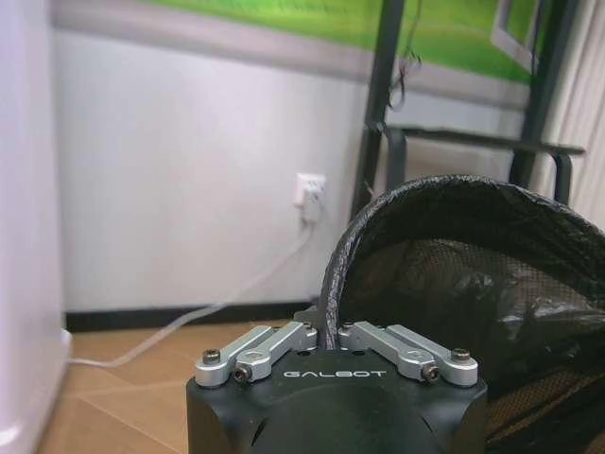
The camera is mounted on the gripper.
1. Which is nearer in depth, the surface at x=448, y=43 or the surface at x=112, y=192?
the surface at x=112, y=192
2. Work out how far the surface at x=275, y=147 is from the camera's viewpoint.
around 0.966m
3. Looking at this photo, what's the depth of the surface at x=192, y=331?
around 0.995m
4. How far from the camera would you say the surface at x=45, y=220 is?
around 0.577m
